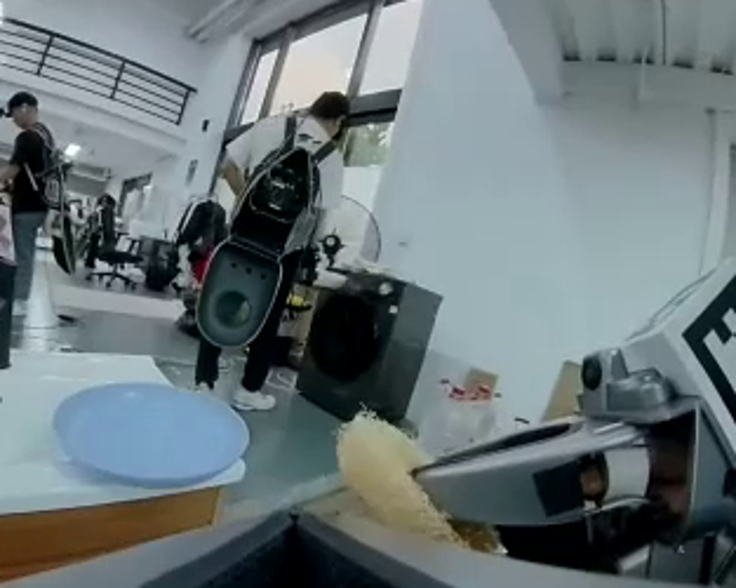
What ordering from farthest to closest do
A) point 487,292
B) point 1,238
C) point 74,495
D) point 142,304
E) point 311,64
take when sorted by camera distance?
point 311,64 → point 142,304 → point 487,292 → point 1,238 → point 74,495

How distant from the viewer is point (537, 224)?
7.227 ft

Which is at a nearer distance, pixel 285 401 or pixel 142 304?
pixel 285 401

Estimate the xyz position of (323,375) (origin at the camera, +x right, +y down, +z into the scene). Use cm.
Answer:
(-25.8, 48.2, 207.4)

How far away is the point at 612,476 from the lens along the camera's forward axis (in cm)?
12.9

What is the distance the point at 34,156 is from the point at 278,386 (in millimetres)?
2132

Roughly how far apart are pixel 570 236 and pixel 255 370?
1955 millimetres

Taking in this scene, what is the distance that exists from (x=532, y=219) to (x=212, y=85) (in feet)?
16.611

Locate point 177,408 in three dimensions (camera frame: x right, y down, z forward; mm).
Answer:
(-275, 164, 451)

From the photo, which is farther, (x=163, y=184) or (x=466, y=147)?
(x=163, y=184)

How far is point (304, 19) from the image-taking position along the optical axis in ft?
14.115

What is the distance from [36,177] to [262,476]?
217.0 cm

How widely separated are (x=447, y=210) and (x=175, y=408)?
2.392 metres

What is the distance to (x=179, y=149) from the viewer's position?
198.69 inches

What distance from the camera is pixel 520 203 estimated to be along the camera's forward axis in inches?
89.62

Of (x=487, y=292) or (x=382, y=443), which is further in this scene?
(x=487, y=292)

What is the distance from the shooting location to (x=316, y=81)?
3.994 m

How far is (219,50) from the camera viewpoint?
191.68 inches

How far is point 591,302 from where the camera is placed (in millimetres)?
1975

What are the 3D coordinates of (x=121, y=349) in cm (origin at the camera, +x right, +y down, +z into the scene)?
(-150.1, 30.9, 182.6)

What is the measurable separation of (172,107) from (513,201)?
5.243 m

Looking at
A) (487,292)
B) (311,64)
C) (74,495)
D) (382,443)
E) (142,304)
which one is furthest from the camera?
(311,64)

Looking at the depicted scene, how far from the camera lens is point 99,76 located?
3896 mm
